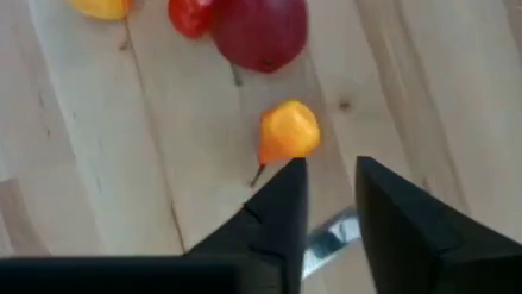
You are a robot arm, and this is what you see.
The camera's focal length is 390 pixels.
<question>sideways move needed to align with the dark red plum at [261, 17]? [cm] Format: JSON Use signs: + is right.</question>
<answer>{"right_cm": -2.8}</answer>
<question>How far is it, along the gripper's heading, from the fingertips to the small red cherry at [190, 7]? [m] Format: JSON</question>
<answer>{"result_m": 0.093}</answer>
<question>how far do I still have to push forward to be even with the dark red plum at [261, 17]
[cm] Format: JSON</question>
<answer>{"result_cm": 7.3}</answer>
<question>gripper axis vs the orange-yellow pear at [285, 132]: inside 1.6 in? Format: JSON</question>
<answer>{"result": true}</answer>
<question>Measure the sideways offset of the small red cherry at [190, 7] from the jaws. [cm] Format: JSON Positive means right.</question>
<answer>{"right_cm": -6.4}</answer>
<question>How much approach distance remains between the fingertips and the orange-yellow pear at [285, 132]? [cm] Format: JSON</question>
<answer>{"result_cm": 7.1}</answer>
